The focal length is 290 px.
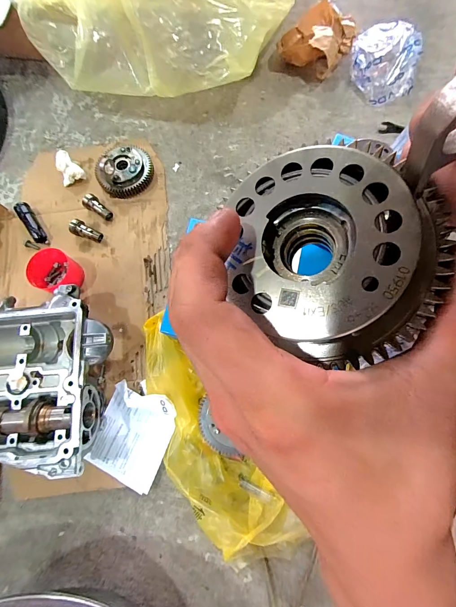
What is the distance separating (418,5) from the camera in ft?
2.101

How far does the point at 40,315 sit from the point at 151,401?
0.612 ft

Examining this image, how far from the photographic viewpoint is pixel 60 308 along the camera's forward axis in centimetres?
38.1

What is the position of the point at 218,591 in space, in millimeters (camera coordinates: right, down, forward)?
(-12, 362, 364)

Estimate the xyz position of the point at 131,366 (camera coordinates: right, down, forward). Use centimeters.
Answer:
(-14.5, 9.4, 43.7)

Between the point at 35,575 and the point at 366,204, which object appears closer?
the point at 366,204

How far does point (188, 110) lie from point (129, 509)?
690 mm

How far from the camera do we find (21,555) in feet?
1.272

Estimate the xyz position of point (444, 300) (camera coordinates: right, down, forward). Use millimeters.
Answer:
(74, -1, 99)

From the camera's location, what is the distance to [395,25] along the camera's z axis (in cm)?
54.0

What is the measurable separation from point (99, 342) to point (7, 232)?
306 mm

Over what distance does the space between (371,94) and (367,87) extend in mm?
17

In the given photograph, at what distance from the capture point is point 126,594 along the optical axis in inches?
14.21

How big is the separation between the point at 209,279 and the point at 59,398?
1.229 feet

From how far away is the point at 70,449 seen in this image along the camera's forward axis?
0.336 metres

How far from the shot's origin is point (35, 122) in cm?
58.1

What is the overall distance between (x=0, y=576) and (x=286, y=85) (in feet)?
3.027

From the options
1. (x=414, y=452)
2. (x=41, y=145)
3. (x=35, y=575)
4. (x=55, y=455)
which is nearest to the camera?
(x=414, y=452)

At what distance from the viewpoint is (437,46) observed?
595mm

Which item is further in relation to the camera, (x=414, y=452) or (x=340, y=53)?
(x=340, y=53)

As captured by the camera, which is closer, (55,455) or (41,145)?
(55,455)

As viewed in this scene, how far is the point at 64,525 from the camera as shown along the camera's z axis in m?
0.389

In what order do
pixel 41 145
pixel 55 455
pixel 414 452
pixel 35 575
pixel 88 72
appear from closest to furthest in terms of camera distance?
pixel 414 452 → pixel 55 455 → pixel 35 575 → pixel 88 72 → pixel 41 145
